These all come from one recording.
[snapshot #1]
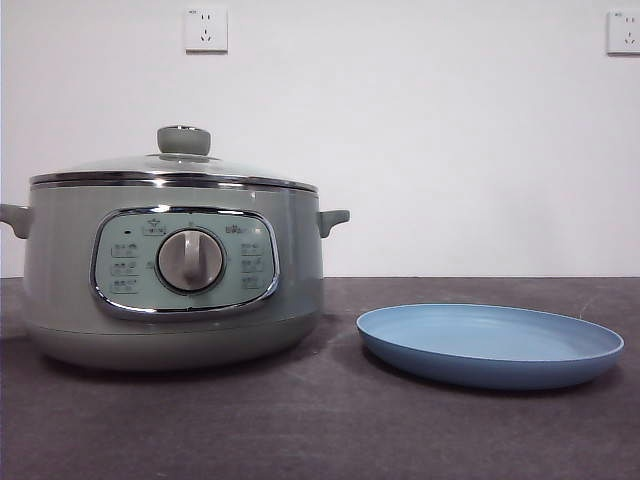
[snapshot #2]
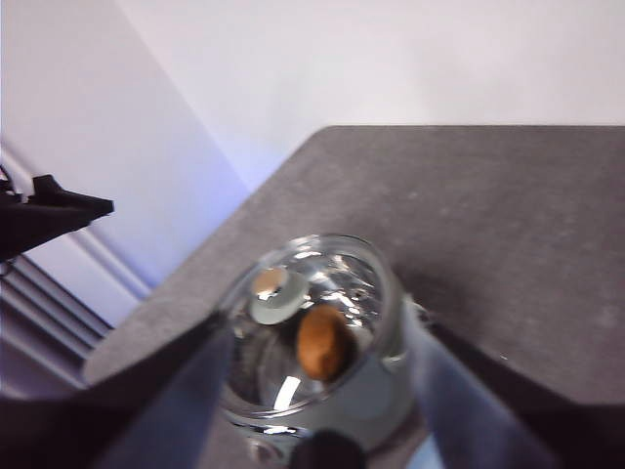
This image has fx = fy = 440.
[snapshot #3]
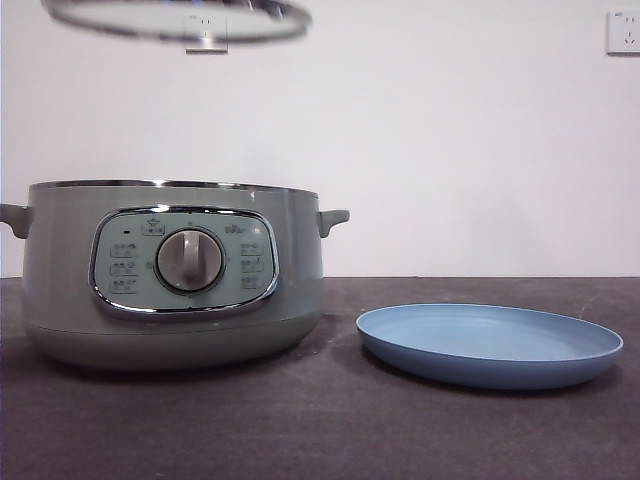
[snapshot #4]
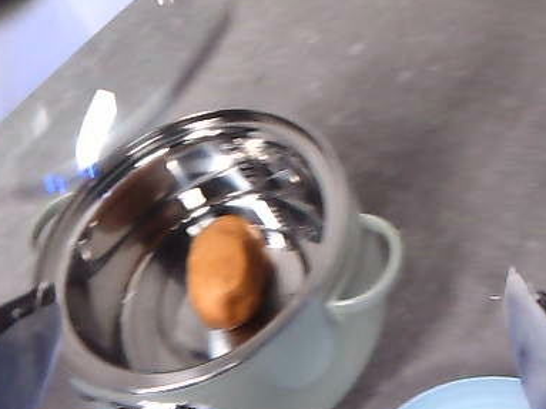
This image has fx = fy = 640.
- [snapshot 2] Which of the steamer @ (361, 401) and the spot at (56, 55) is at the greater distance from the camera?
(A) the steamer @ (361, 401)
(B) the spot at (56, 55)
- (B)
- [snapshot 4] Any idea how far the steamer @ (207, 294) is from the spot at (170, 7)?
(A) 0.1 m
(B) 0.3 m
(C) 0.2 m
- (C)
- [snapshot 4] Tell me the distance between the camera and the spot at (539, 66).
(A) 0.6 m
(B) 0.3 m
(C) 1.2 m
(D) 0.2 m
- (A)
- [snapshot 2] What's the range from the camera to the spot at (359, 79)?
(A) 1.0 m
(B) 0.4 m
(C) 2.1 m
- (A)
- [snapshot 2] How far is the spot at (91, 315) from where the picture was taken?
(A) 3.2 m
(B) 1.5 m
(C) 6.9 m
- (B)
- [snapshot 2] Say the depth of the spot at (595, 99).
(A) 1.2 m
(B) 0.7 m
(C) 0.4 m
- (B)
